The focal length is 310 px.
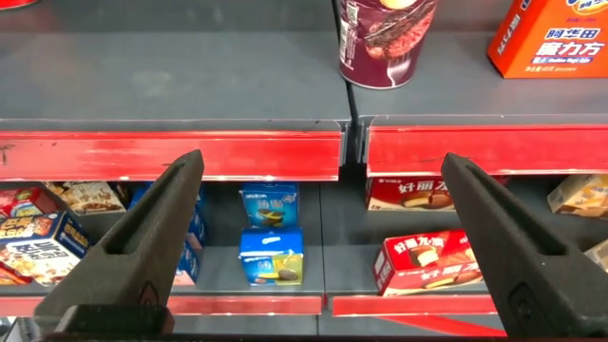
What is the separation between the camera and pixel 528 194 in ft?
2.24

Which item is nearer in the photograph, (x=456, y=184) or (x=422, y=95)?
(x=456, y=184)

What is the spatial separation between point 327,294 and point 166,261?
532mm

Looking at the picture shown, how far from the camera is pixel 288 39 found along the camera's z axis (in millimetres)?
322

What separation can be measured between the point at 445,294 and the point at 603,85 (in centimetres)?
42.1

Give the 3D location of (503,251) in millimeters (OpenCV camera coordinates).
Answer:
(57, 23, 87)

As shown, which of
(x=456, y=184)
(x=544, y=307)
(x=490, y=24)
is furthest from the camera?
(x=490, y=24)

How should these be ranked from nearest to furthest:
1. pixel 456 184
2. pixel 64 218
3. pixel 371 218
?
1. pixel 456 184
2. pixel 64 218
3. pixel 371 218

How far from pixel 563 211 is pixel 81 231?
937mm

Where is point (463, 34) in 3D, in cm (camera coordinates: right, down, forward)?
(16.7, -14.1, 31.7)

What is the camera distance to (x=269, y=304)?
1.904 feet

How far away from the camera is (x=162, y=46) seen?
0.32 m

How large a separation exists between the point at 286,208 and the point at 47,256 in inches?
15.83

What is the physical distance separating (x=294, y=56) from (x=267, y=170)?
0.399 feet

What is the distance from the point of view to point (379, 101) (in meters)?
0.25

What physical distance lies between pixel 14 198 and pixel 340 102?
69.7cm

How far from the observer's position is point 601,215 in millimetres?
632

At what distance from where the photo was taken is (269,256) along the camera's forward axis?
487 mm

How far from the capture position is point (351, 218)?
0.66m

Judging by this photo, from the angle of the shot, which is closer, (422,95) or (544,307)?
(544,307)

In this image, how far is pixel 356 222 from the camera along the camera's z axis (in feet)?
2.16

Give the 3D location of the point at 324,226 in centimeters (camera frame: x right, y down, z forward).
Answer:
(5.0, 11.5, 65.3)

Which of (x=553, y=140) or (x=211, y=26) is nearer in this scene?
(x=553, y=140)
